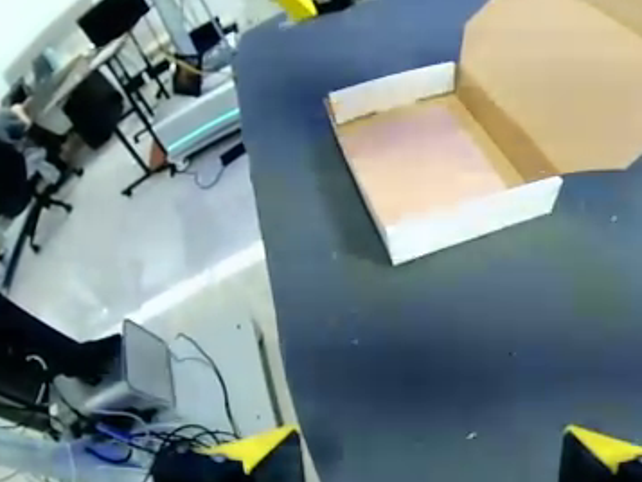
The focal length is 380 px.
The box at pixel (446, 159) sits thirty-three centimetres from the camera.
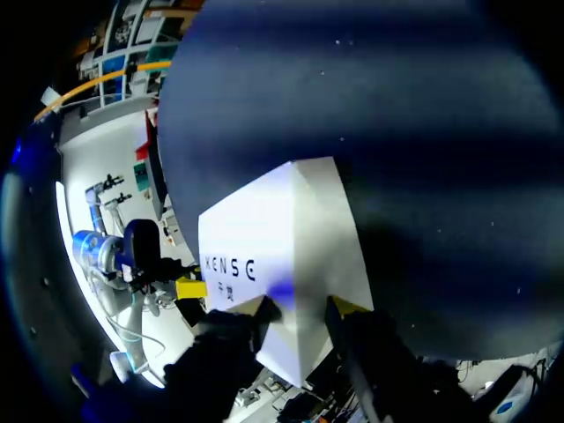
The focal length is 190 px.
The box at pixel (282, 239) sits ten centimetres from the camera.
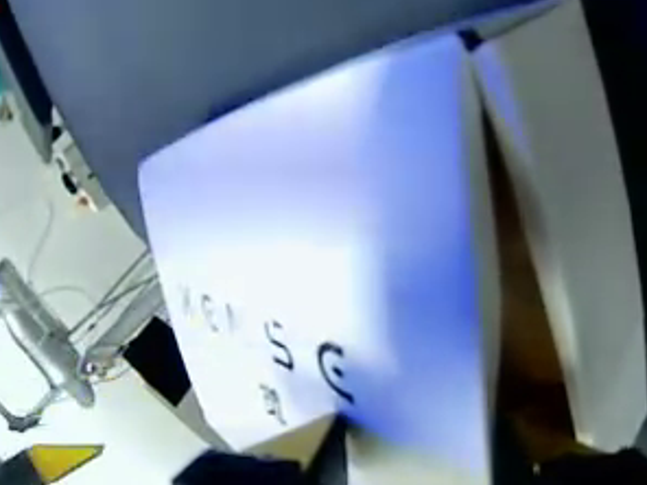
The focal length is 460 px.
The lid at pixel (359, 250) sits nine centimetres from the camera.
